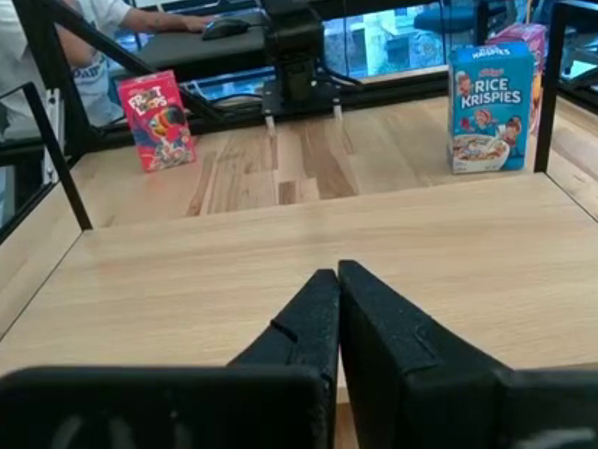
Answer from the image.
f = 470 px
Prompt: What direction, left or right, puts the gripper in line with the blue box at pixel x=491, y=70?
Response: Right, as far as I can tell.

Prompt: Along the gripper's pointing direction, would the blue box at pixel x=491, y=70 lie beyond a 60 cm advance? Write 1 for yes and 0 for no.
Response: 0

